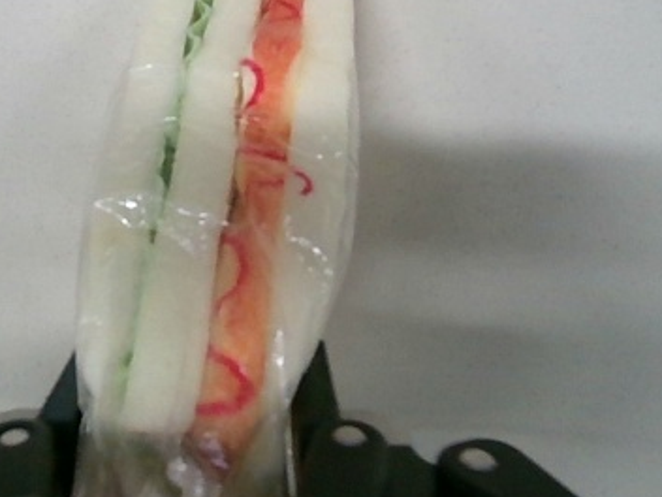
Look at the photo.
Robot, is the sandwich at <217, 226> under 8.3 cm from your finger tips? Yes.
